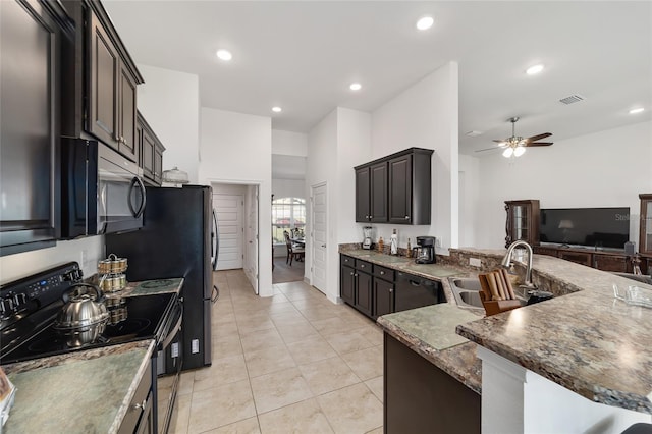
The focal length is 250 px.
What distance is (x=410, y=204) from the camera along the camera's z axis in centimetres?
332

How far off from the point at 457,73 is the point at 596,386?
3595mm

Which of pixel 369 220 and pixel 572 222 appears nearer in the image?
pixel 369 220

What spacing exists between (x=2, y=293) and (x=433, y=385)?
1940 millimetres

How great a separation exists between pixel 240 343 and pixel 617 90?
6091mm

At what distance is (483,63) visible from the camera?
306 centimetres

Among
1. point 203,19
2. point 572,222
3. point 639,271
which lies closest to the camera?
point 203,19

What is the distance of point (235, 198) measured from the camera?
6.89m

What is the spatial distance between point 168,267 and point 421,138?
3.37 meters

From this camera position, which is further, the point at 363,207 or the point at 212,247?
the point at 363,207

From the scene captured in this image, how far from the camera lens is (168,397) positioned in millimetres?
1562

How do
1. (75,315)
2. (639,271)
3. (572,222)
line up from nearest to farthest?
(75,315), (639,271), (572,222)

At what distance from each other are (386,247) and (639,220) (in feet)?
14.9

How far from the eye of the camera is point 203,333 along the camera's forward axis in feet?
8.03

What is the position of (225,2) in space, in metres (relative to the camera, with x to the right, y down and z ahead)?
(-0.86, -1.85, 2.20)

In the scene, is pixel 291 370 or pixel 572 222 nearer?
pixel 291 370

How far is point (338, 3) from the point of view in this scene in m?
2.18

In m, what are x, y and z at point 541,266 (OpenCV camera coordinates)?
(1.54, 0.35, 1.83)

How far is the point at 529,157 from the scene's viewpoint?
20.3 feet

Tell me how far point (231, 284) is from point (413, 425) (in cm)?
498

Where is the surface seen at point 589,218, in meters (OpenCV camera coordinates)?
(5.23, 0.03, 5.06)

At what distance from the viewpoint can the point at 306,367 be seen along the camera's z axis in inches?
99.5

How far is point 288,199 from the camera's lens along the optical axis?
368 inches
